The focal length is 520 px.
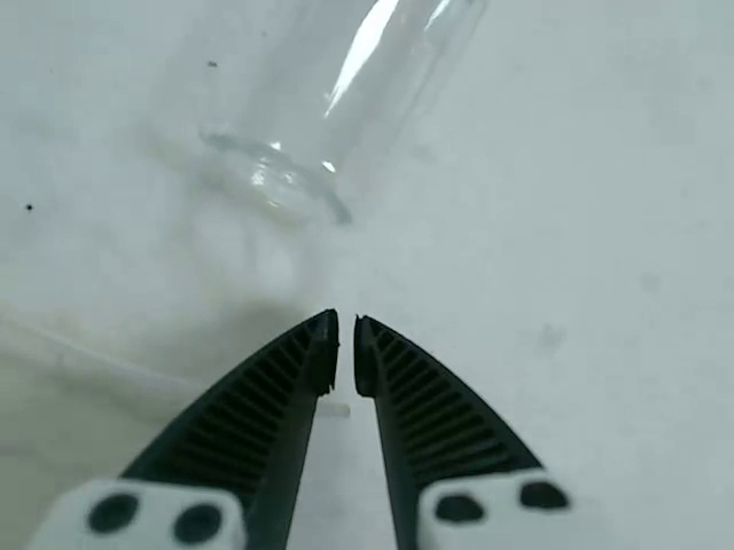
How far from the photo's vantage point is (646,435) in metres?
0.174

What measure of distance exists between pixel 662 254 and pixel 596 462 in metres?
0.074

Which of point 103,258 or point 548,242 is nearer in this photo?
point 103,258

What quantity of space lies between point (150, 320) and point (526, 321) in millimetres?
108

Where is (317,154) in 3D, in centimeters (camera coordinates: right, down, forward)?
(-1.6, -3.3, 14.2)

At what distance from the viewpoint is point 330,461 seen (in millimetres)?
141

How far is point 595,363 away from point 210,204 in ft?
0.422

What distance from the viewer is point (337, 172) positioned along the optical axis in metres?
0.144

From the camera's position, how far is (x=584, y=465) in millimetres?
166

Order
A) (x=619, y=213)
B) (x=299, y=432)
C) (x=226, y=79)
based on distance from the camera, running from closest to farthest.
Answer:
1. (x=299, y=432)
2. (x=226, y=79)
3. (x=619, y=213)

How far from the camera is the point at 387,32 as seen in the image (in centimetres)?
15.2

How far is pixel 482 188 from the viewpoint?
0.521ft

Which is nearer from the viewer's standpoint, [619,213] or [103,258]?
[103,258]

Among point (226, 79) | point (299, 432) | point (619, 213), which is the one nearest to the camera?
point (299, 432)

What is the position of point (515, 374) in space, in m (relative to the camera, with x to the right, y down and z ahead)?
(0.043, 0.031, 0.160)

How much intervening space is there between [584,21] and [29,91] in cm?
16.5

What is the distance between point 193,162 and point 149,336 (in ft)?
0.147

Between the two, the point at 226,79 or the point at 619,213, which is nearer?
the point at 226,79

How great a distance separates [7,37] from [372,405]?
0.423 feet

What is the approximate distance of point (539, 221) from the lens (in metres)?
0.164

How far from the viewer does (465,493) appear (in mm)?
76

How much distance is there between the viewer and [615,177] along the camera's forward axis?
0.571 ft

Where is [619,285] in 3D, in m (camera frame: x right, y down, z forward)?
(0.081, 0.004, 0.173)
